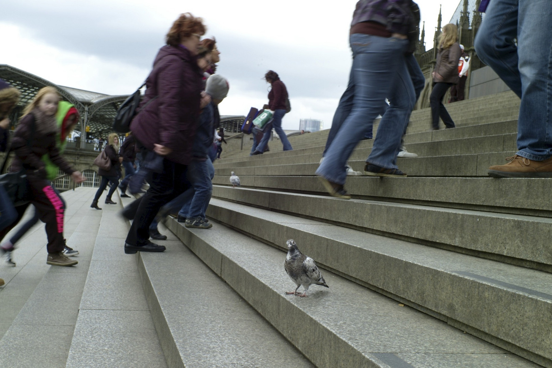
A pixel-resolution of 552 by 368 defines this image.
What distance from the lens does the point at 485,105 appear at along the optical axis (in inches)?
498

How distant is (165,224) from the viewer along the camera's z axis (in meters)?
6.41

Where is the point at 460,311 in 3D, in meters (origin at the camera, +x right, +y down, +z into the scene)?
(0.73, 0.50, 1.83)

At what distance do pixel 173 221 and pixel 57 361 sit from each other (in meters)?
3.26

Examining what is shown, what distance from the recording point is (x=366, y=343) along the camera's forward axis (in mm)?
1689

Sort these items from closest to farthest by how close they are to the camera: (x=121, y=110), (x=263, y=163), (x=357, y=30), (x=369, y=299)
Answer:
(x=369, y=299)
(x=357, y=30)
(x=121, y=110)
(x=263, y=163)

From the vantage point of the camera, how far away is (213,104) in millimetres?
4859

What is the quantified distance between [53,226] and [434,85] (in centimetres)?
592

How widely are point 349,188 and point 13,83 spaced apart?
47945 mm

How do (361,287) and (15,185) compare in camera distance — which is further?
(15,185)

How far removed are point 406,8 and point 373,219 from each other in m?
1.58

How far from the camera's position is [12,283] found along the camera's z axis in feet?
14.1

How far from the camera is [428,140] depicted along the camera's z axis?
6.11 meters

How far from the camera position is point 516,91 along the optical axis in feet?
10.5

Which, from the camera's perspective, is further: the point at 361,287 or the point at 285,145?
the point at 285,145

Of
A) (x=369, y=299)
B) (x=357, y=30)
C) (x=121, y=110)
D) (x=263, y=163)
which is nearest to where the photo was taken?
(x=369, y=299)

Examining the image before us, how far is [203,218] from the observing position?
4.98 meters

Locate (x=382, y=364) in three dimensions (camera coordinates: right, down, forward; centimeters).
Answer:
(35, 59, 151)

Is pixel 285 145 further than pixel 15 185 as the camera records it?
Yes

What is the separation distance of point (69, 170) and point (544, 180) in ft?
13.7

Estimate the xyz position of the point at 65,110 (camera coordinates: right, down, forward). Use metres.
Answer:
(-2.13, -0.74, 4.67)

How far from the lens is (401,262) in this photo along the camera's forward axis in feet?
7.15

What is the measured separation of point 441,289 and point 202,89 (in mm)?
2746
